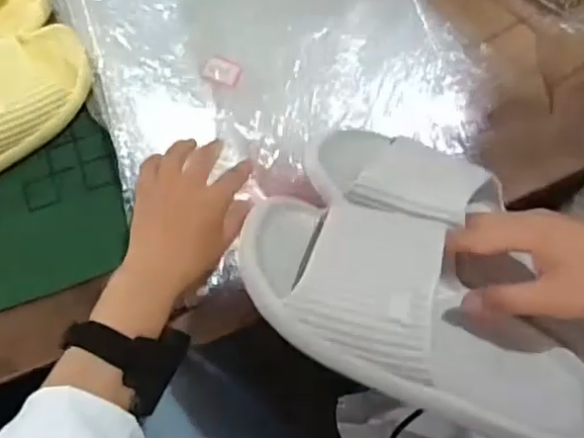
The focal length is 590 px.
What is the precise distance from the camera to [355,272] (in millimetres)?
361

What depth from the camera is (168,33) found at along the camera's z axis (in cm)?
55.7

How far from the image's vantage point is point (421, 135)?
51.7cm

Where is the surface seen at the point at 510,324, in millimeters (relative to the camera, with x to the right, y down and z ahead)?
(153, 74, 405)

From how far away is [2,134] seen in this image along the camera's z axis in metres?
0.54

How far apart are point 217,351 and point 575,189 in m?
0.40

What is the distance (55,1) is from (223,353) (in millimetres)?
381

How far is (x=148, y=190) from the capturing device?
1.583 feet

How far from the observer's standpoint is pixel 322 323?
352 millimetres

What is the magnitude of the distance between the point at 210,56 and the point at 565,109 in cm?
35.1

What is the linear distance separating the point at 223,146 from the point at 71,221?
0.16m

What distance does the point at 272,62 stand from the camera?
1.819ft

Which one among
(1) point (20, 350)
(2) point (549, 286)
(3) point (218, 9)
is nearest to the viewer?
(2) point (549, 286)

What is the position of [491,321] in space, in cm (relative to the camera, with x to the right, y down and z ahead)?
(14.0, 7.2, 40.6)

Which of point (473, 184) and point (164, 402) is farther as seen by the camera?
point (164, 402)

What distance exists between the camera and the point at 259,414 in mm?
584

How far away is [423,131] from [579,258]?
205 mm

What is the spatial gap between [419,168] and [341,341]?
155 millimetres

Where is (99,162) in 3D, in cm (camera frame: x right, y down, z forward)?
(-18.5, -5.4, 57.3)

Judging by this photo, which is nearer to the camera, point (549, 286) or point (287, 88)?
point (549, 286)

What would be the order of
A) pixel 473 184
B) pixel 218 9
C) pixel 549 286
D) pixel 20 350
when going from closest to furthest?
pixel 549 286 → pixel 473 184 → pixel 20 350 → pixel 218 9

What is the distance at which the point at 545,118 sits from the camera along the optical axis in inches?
22.63
